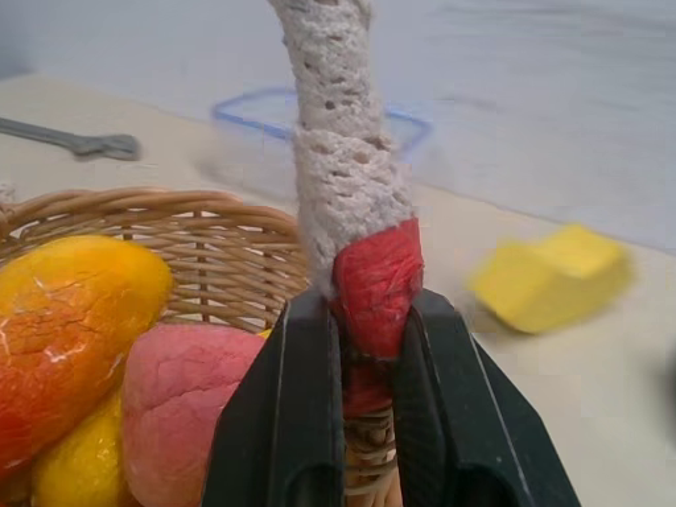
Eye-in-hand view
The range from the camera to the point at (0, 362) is 15.4 cm.
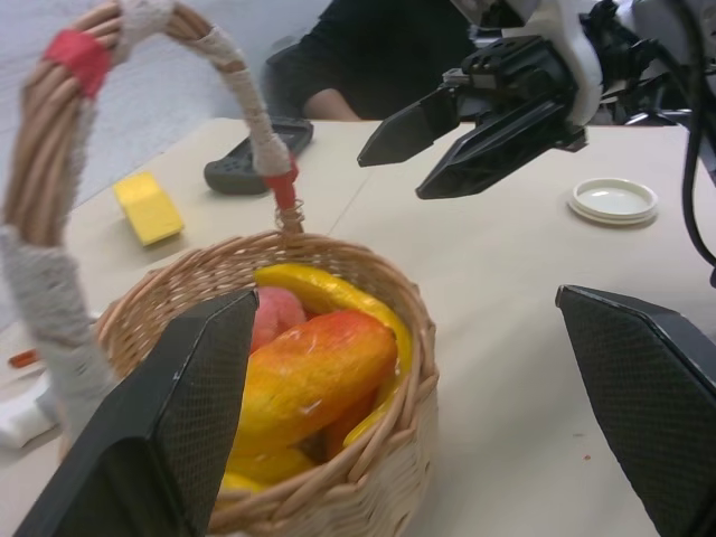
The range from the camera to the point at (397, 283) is 28.3 cm.
